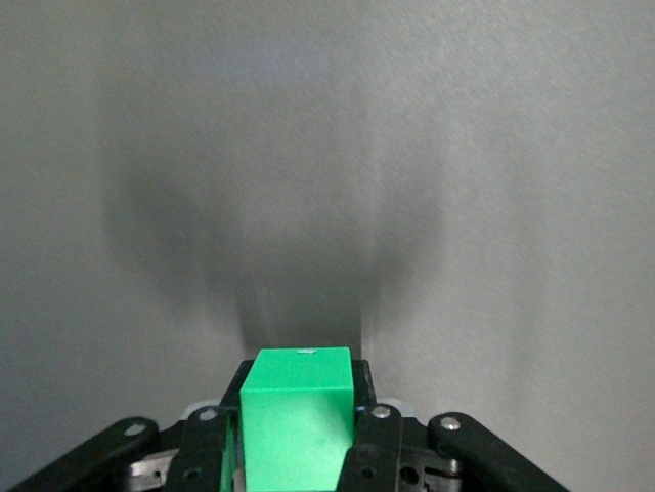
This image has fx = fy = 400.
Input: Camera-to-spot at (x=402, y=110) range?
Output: ~15.6 cm
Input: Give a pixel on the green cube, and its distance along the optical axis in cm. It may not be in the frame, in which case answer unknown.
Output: (x=298, y=420), 12.6 cm
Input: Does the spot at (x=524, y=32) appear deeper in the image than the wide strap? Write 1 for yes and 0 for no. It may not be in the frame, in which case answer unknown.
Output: unknown
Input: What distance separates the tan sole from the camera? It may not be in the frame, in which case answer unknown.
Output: unknown
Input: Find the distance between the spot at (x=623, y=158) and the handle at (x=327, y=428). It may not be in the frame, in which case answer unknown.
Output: unknown
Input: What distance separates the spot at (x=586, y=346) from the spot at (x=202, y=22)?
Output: ~20.5 cm
